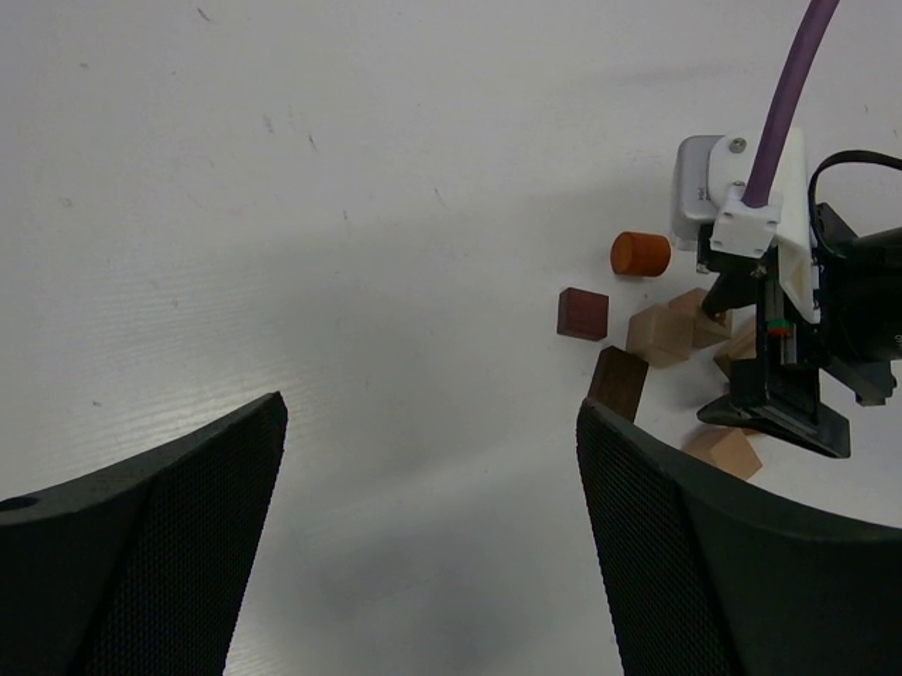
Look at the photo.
Should the end effector go left or right so it's aligned with the orange cylinder located at (640, 254)?
right
How far should I advance the hand so its fingertips are level with the dark block located at (581, 309), in cm?
16
Is the dark block located at (581, 309) left or right of the robot hand?
right
